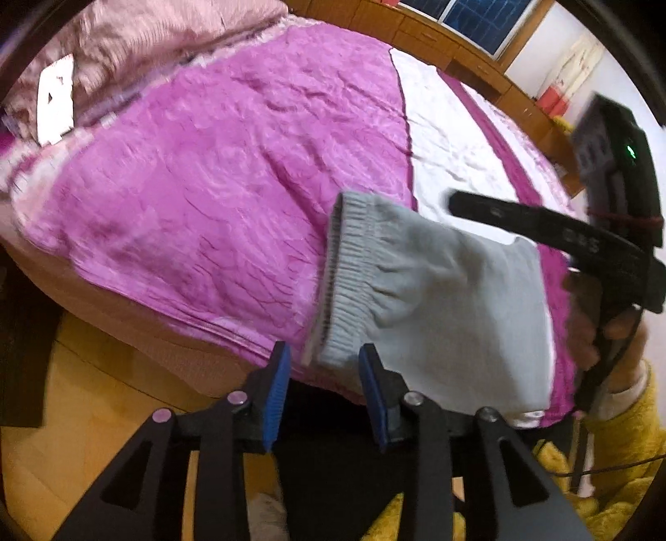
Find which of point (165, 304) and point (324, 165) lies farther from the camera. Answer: point (324, 165)
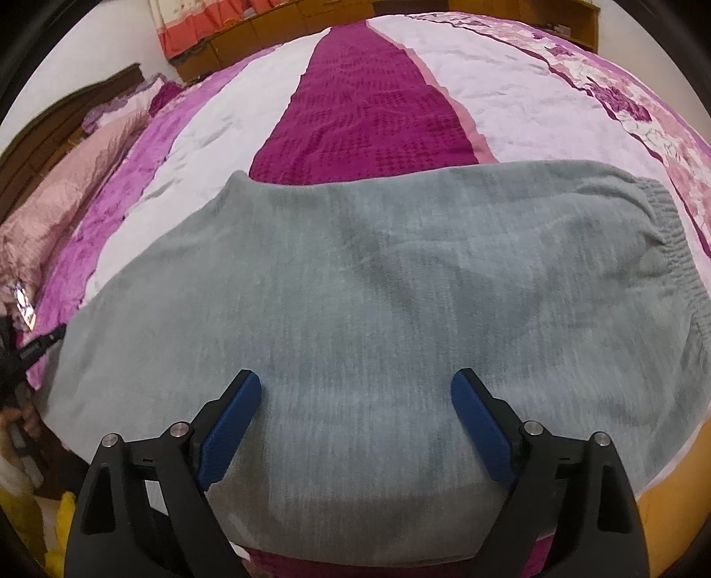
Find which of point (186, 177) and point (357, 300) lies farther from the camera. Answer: point (186, 177)
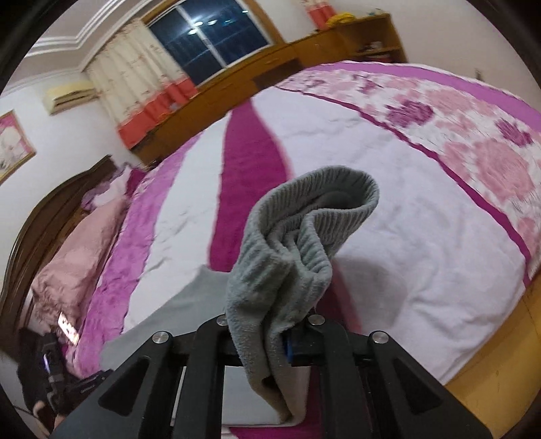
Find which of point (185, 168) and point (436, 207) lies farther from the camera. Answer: point (185, 168)
